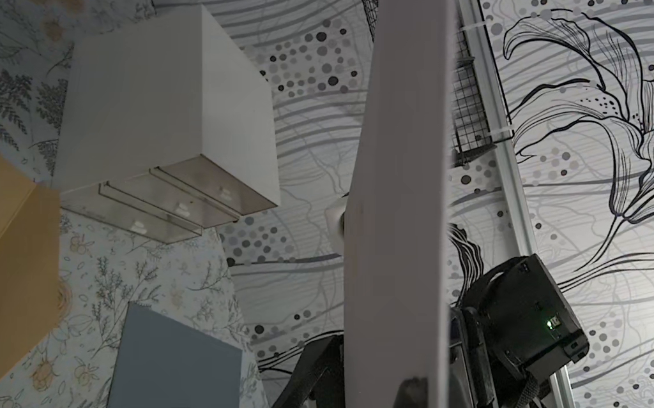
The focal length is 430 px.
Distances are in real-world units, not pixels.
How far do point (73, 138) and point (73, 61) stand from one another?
0.09 meters

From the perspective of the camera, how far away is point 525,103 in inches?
24.09

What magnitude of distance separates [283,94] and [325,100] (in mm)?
68

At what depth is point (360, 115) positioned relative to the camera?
27.08 inches

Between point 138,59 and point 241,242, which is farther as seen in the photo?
point 241,242

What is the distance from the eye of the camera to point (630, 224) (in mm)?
603

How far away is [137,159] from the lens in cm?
43.5

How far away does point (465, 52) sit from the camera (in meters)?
0.60

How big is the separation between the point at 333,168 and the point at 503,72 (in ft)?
1.01

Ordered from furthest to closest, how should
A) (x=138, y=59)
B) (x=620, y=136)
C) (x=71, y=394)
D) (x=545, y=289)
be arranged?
(x=620, y=136) > (x=138, y=59) > (x=71, y=394) > (x=545, y=289)

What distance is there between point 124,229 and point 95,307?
7.8cm

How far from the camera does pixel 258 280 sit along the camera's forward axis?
0.78 metres

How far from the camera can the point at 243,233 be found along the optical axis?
77.0 centimetres

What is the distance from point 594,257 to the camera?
2.057ft

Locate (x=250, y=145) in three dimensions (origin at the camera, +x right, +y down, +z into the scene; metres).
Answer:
(-0.080, -0.063, 0.505)

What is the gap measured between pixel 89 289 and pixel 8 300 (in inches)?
3.55

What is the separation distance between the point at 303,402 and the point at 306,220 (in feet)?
1.75

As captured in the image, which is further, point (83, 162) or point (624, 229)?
point (624, 229)

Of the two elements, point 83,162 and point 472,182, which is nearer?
point 83,162

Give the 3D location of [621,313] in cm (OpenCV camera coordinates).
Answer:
(47.2, 16.9, 63.2)

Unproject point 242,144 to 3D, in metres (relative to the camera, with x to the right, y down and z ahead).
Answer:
(-0.085, -0.062, 0.488)

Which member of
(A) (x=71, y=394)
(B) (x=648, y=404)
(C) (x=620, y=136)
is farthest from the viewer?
(B) (x=648, y=404)

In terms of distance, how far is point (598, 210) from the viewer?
24.11 inches
